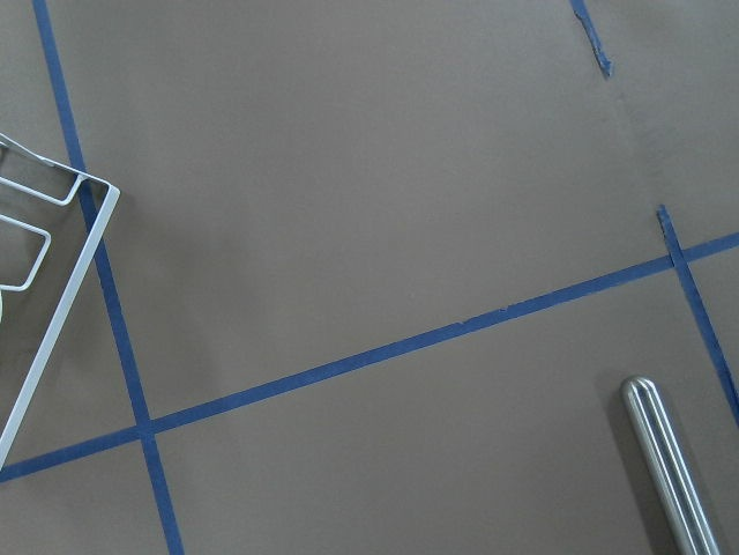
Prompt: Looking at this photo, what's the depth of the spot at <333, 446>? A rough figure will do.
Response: 15 inches

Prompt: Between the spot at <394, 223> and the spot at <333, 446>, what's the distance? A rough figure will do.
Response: 6 inches

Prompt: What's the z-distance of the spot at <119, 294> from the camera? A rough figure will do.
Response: 15 inches

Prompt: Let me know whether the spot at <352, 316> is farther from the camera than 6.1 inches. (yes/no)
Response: yes

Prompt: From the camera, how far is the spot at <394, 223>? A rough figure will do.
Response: 16 inches

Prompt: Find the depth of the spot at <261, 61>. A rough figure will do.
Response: 16 inches

